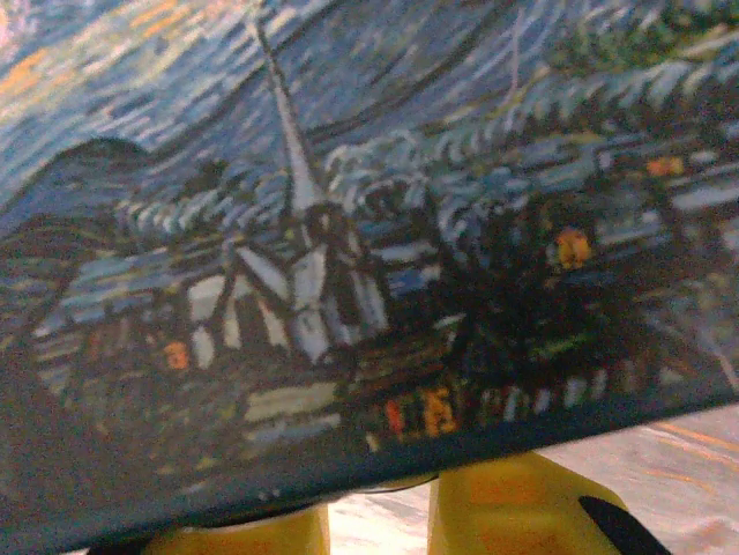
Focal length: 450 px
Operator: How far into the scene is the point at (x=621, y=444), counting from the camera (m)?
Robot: 0.118 m
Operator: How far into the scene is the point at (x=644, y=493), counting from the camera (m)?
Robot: 0.117 m
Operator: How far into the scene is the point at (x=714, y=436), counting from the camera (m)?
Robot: 0.115 m
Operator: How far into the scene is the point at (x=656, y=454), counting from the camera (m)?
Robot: 0.117 m
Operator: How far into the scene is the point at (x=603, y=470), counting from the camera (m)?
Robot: 0.118 m
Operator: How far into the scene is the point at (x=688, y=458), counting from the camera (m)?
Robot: 0.116 m
